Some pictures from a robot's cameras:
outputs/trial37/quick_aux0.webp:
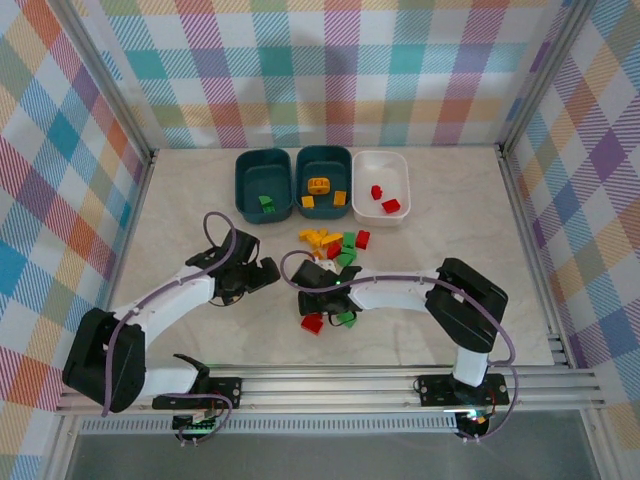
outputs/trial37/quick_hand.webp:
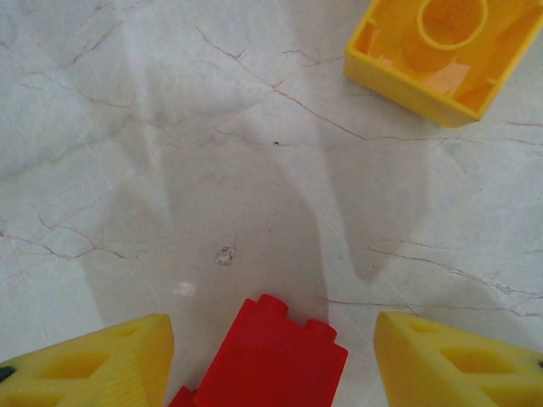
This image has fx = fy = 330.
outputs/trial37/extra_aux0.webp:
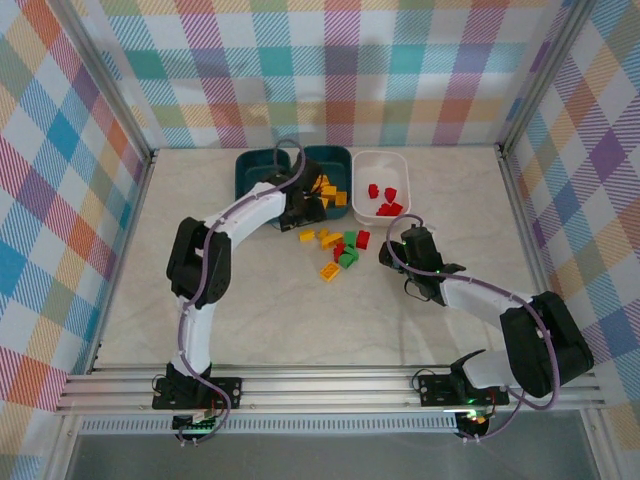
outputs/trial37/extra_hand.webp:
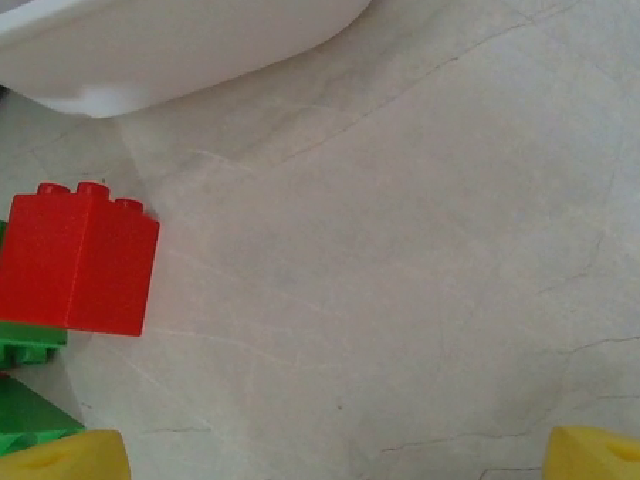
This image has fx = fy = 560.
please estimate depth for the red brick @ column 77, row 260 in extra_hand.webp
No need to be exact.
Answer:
Approximately 155mm.
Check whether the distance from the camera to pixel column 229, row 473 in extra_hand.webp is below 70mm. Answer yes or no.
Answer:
No.
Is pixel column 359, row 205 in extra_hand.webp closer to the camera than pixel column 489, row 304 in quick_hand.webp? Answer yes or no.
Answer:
No.
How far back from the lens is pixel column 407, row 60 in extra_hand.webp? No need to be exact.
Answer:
Approximately 168mm.
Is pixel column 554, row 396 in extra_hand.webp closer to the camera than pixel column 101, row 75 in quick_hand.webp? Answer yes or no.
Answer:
No.
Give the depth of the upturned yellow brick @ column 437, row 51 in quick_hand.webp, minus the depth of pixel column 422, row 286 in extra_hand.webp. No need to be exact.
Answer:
-79mm.
